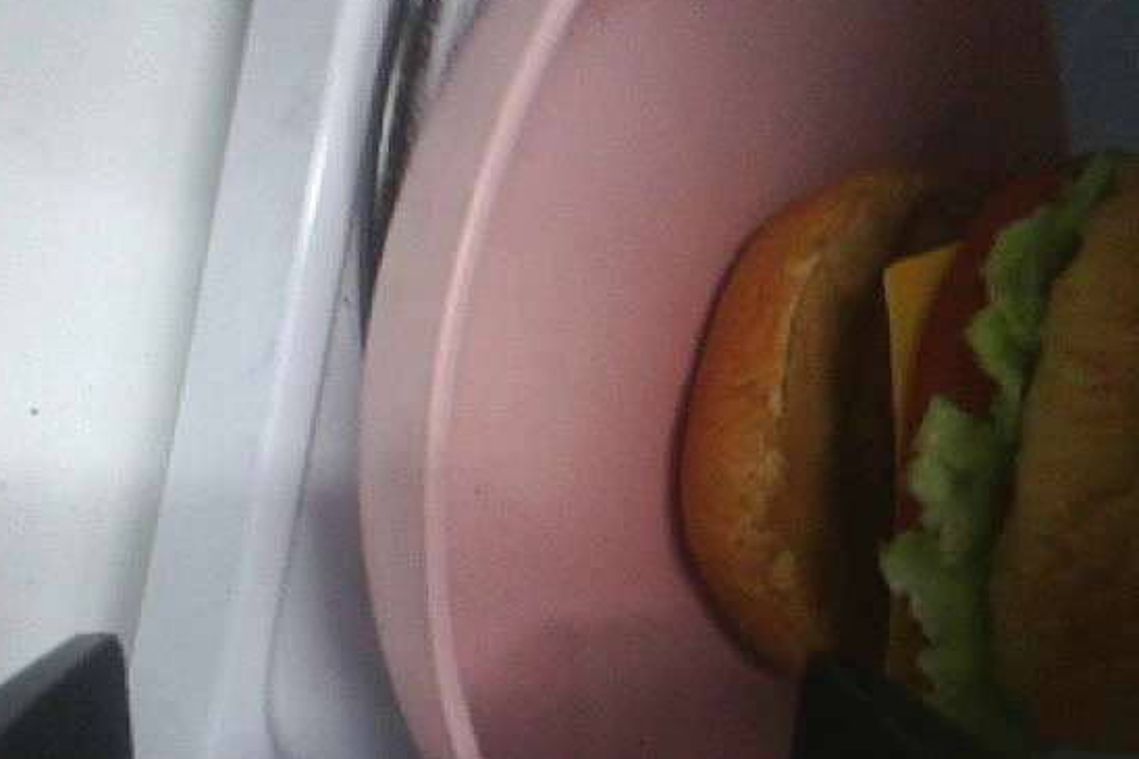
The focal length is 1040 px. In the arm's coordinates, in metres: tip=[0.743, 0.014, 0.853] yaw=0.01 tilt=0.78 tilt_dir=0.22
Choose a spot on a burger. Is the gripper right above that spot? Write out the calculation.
Burger: at (909, 446)
Going straight down, the gripper lands at: (420, 691)
Gap right in the image ≈ 0.095 m
Gap up in the image ≈ 0.019 m
Image right, in the arm's axes = (cos(yaw), sin(yaw)) = (cos(0.01), sin(0.01)) = (1.000, 0.010)
Image up, in the arm's axes = (-sin(yaw), cos(yaw)) = (-0.010, 1.000)
Move = gap right × image right + gap up × image up = 0.095 × (1.000, 0.010) + 0.019 × (-0.010, 1.000) = (0.095, 0.020) m
Target = tip + move = (0.743, 0.014) + (0.095, 0.020) = (0.838, 0.034) m
Length of the move = √(0.095² + 0.020²) = 0.097 m
Lined up (within 0.02 m)? 0.097 ≥ 0.02, so no
